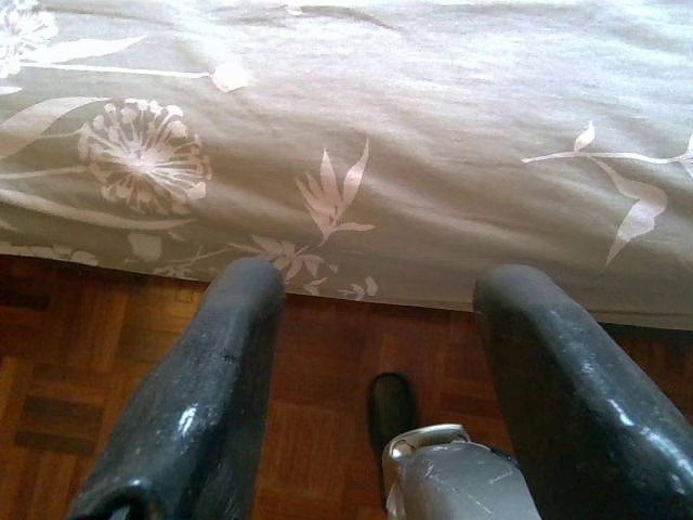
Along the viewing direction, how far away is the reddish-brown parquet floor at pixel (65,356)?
685 mm
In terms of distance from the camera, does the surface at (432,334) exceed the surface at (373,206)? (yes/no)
yes
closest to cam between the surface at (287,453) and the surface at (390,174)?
the surface at (390,174)
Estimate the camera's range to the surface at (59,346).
687 mm
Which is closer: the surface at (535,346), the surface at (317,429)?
the surface at (535,346)
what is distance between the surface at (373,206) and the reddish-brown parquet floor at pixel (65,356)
638 mm
